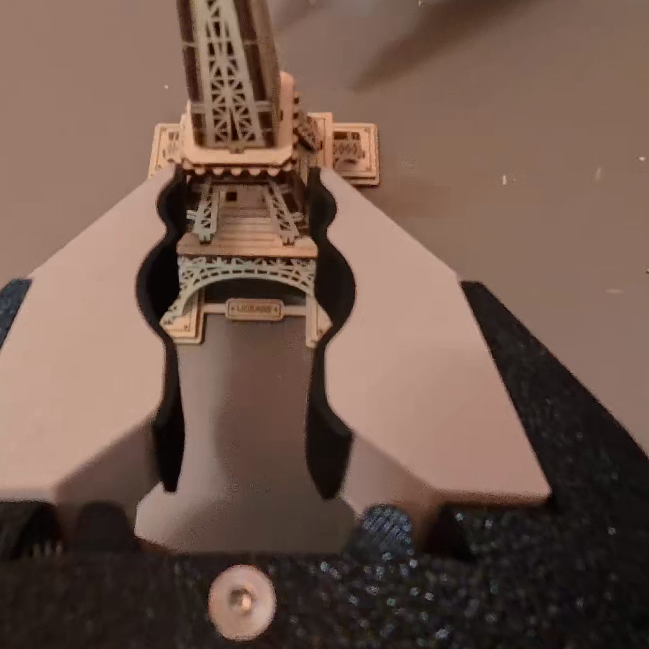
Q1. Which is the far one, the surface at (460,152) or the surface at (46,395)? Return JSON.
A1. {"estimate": "surface at (460,152)"}

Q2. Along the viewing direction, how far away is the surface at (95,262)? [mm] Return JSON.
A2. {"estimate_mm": 93}

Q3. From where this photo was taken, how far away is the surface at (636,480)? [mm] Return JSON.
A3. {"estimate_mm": 75}

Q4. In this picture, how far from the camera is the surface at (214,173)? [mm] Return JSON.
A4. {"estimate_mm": 119}

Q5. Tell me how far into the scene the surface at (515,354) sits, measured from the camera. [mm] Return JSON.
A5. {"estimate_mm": 88}

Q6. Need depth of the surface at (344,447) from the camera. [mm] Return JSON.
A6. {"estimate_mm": 75}

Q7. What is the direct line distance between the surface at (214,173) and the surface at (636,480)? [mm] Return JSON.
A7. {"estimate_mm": 92}

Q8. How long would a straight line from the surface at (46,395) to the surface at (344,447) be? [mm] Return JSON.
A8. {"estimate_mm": 40}

